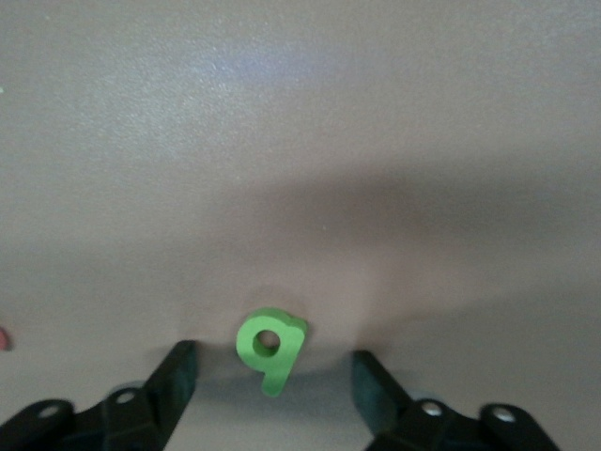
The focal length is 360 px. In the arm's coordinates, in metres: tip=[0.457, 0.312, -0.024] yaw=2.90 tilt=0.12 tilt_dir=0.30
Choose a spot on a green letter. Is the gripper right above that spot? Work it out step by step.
Green letter: at (270, 347)
Spot straight below the gripper: (278, 359)
Offset right in the picture ≈ -0.001 m
Offset up in the picture ≈ 0.015 m
Picture right, in the arm's axes = (cos(yaw), sin(yaw)) = (cos(2.90), sin(2.90)) = (-0.971, 0.239)
Picture up, in the arm's axes = (-sin(yaw), cos(yaw)) = (-0.239, -0.971)
Move = offset right · picture right + offset up · picture up = -0.001 · (-0.971, 0.239) + 0.015 · (-0.239, -0.971) = (-0.003, -0.015) m
Goal = tip + move = (0.457, 0.312) + (-0.003, -0.015) = (0.454, 0.297) m
Length of the move = √((-0.003)² + (-0.015)²) = 0.015 m
Lined up (within 0.02 m)? 0.015 < 0.02, so yes
